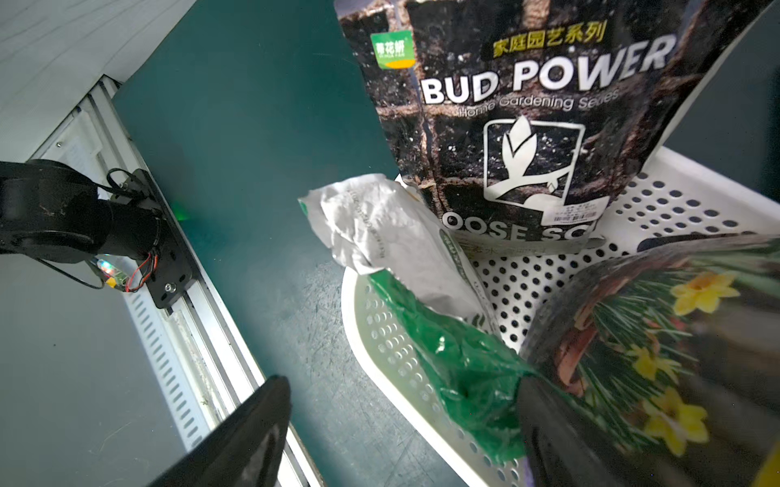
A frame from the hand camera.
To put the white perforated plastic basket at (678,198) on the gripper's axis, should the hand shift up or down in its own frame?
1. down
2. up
2
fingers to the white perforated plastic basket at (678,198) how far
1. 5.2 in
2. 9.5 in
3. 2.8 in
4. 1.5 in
2
